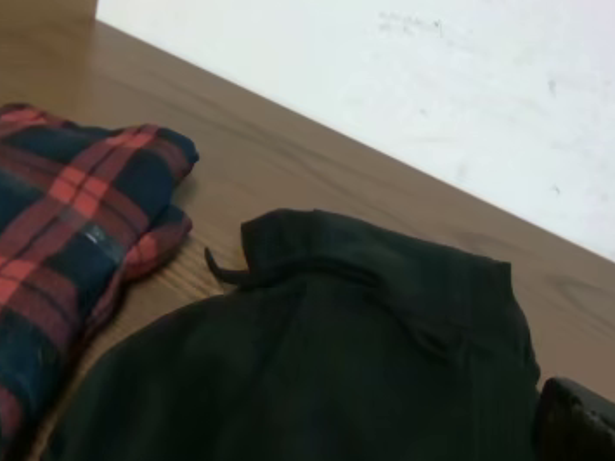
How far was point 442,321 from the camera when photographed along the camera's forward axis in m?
0.344

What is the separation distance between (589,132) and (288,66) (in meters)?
0.317

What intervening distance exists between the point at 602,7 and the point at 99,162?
1.513 feet

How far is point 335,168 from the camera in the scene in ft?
1.842

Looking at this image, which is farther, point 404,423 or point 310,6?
point 310,6

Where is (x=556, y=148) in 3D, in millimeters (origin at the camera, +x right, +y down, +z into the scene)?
(246, -83, 582)

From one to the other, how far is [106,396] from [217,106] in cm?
40.5

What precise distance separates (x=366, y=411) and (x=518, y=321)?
0.176m

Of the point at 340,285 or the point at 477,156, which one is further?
the point at 477,156

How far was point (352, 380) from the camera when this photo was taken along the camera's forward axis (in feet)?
0.884

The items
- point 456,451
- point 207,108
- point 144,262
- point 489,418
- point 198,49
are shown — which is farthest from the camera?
point 198,49

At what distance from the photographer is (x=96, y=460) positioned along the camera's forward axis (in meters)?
0.217

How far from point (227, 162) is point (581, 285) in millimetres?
338

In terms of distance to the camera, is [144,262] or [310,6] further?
[310,6]

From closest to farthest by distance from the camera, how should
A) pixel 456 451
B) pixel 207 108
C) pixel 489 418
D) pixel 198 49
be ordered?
pixel 456 451 < pixel 489 418 < pixel 207 108 < pixel 198 49

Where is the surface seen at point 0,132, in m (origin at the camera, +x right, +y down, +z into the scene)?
(-0.191, -0.061, 0.331)

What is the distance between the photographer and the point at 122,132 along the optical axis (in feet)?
1.272

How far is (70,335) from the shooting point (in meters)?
0.249

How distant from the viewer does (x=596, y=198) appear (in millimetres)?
588

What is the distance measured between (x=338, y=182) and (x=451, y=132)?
153 mm

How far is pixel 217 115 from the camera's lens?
0.576 m

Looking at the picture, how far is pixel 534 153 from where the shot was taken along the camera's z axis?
0.591 m

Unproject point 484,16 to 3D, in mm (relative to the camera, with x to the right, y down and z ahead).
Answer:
(170, -208, 556)
